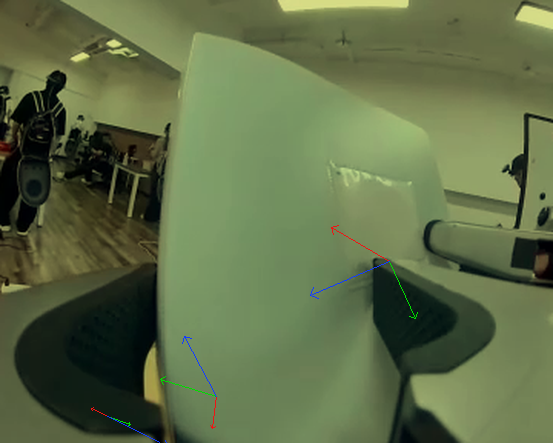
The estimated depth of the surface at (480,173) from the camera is 248 centimeters.
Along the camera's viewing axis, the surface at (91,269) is 185 centimeters out.
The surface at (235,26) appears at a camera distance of 276 centimeters.
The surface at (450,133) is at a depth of 253 centimeters.
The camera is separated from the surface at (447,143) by 257 centimeters.
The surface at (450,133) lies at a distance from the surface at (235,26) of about 360 centimeters.
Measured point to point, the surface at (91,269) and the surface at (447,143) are 427 centimeters apart.
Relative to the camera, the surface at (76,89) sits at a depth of 440 centimeters.
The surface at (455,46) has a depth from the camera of 199 centimeters.
